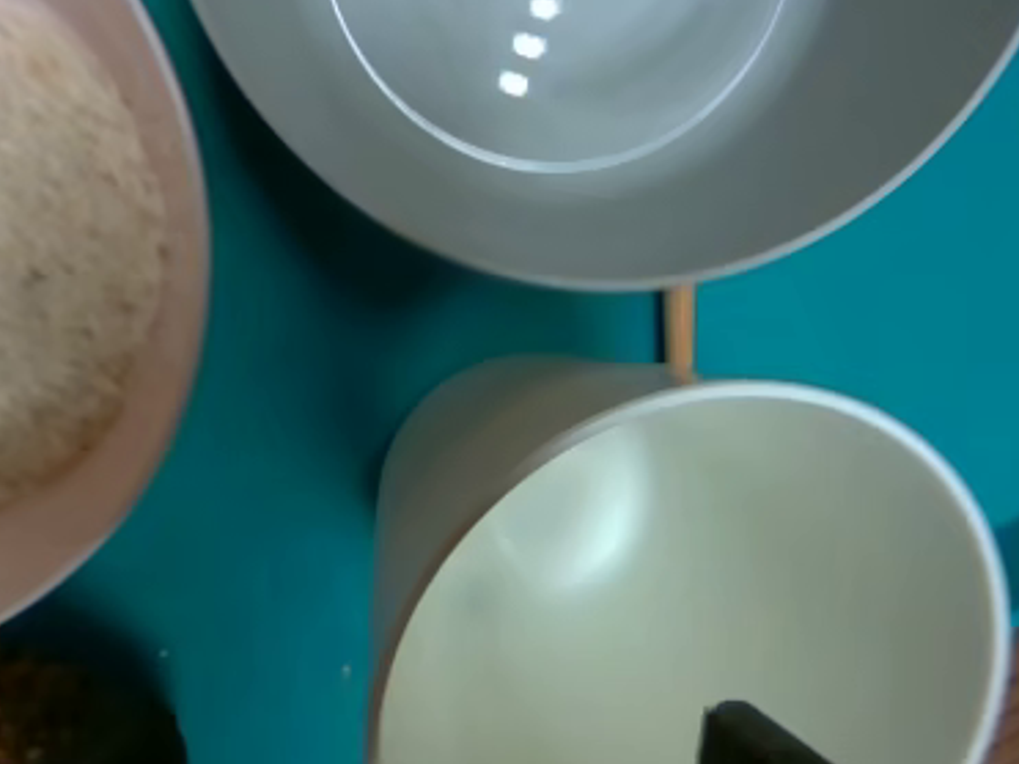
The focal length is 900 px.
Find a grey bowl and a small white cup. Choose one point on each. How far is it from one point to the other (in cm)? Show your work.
Grey bowl: pixel (605, 61), depth ≈ 15.9 cm
Small white cup: pixel (688, 608), depth ≈ 15.7 cm
Gap across the image ≈ 9.8 cm
Depth gap = 15.9 − 15.7 = 0.2 cm
Distance = √(gap across the image² + depth gap²) = √(9.8² + 0.2²) = 9.8 cm
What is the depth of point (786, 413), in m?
0.10
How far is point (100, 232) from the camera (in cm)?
14.1
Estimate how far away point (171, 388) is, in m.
0.12
